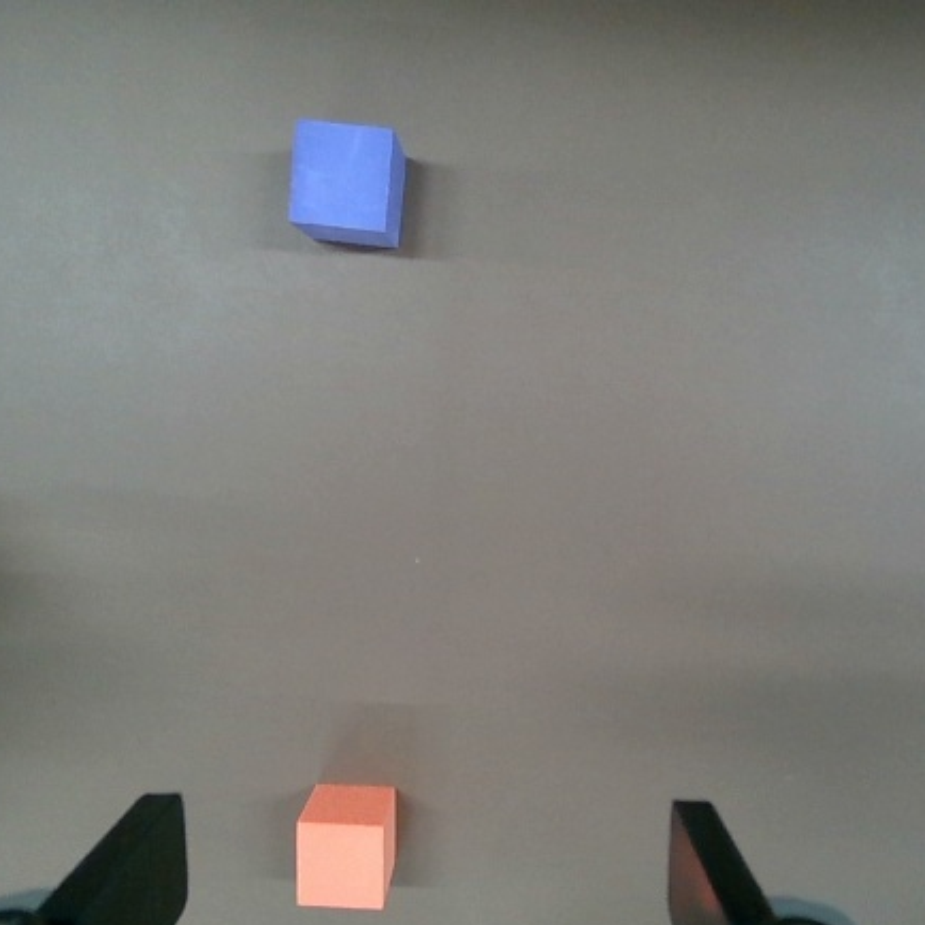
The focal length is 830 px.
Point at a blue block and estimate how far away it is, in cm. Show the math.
Position in the image: (348, 171)
Edges: (341, 241), (352, 125)
Span in the image = √((352 − 341)² + (241 − 125)²) = 117 px
Actual span ≈ 6.8 cm
Distance = focal length × actual span / span in the image = 830 × 6.8 / 117 = 48.2 cm
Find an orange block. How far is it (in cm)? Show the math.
Position in the image: (344, 832)
Edges: (346, 785), (346, 906)
Span in the image = 906 − 785 = 121 px
Actual span ≈ 8.2 cm
Distance = focal length × actual span / span in the image = 830 × 8.2 / 121 = 56.2 cm
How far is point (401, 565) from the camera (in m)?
0.594
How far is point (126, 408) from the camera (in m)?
0.580
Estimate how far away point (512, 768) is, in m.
0.617
